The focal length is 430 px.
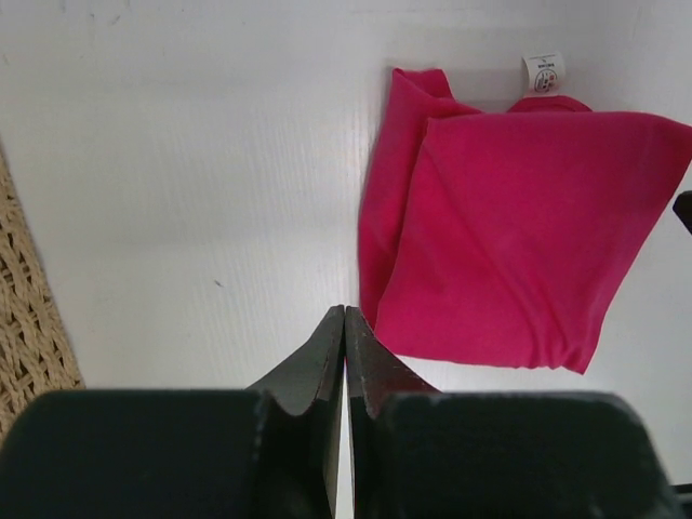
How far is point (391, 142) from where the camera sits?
26.5 cm

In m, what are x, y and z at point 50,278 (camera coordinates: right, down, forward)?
(-0.214, 0.009, 0.301)

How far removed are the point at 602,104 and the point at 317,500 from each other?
0.325 metres

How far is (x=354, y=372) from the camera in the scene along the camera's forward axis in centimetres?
8.9

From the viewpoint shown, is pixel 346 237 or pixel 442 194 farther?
pixel 346 237

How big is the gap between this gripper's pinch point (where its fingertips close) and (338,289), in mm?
175

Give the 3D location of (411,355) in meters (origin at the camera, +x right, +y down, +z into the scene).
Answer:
(0.046, 0.065, 0.310)

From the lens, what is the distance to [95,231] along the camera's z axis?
11.50 inches

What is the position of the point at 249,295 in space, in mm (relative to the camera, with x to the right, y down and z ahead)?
(-75, 22, 319)

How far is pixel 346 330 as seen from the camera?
12.0 cm

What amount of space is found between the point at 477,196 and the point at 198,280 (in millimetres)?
203

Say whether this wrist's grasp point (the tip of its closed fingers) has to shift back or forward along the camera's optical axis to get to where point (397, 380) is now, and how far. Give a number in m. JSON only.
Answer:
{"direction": "back", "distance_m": 0.066}

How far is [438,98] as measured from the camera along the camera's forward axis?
0.243 metres

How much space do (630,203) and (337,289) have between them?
20.0 cm

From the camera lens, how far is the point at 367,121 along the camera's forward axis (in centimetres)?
28.2

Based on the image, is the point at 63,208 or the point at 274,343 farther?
the point at 274,343

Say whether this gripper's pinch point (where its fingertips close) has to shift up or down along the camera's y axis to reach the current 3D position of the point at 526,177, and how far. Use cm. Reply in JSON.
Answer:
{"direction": "up", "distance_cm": 6.8}

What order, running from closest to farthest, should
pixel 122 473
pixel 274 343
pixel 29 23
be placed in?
1. pixel 122 473
2. pixel 29 23
3. pixel 274 343

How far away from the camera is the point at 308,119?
0.279 m

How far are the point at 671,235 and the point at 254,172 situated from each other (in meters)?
0.325

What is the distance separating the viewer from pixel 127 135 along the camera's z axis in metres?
0.272

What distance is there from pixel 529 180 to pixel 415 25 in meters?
0.121

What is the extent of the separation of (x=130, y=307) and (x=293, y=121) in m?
0.182

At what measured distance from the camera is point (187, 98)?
26.8 cm

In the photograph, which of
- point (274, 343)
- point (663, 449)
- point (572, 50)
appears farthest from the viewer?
point (663, 449)

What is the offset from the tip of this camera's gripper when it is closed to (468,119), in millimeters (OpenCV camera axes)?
(69, -100, 89)

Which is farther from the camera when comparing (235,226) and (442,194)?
(235,226)
